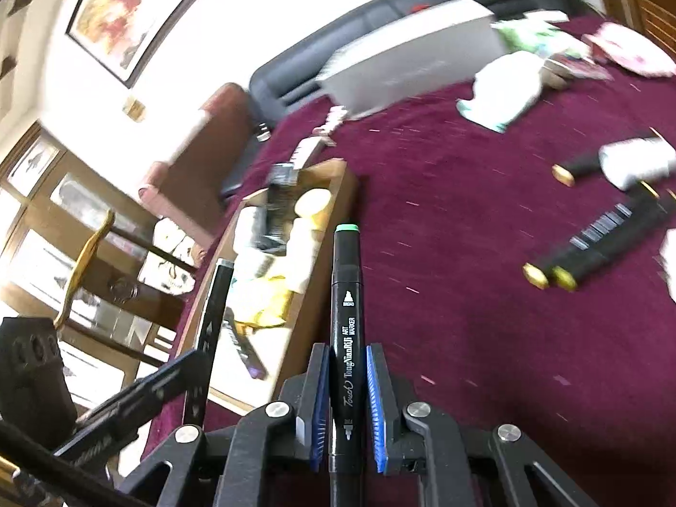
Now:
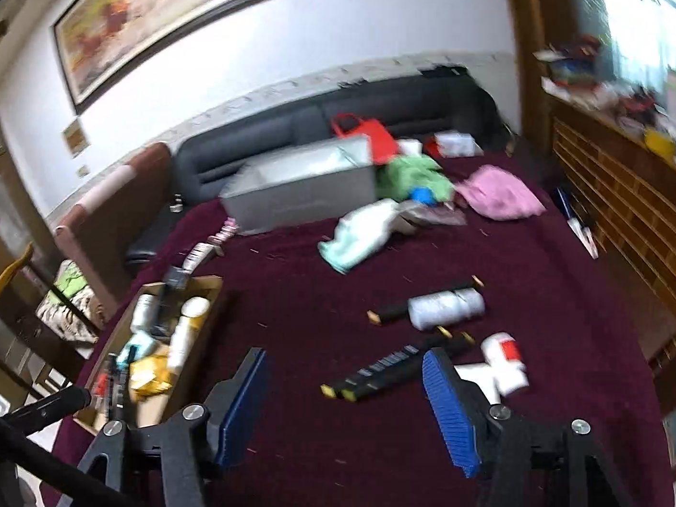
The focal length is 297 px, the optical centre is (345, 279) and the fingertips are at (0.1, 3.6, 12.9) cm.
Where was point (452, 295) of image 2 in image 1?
[645, 143]
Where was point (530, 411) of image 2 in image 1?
out of view
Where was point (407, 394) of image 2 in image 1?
[634, 273]
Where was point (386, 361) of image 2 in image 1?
[600, 226]
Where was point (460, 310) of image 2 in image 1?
[660, 161]
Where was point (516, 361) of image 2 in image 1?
out of view
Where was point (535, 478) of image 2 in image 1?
out of view
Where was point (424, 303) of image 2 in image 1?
[620, 151]
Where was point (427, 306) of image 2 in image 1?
[624, 154]
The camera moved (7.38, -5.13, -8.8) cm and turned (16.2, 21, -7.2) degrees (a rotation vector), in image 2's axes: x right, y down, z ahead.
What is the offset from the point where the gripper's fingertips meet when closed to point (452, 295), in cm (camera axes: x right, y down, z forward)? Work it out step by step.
Match in image 1: (645, 143)
Lens distortion: too large to triangulate
Depth: about 31.6 cm
Right of the camera: about 11.9 cm
Down from the camera: about 1.8 cm
Offset = (right, down, depth) - fingertips = (11.9, 1.8, 31.6) - (0.1, 3.6, 12.9) = (11.8, -1.8, 18.7) cm
Would closing now pinch that exact spot? no
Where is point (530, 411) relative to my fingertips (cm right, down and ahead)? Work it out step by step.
Match in image 1: out of view, so can't triangulate
Depth: about 22.5 cm
Right of the camera: about 17.9 cm
Down from the camera: about 12.8 cm
Offset = (right, down, depth) - fingertips = (17.9, 12.8, 22.5) - (0.1, 3.6, 12.9) = (17.8, 9.2, 9.6) cm
Would closing now pinch that exact spot? no
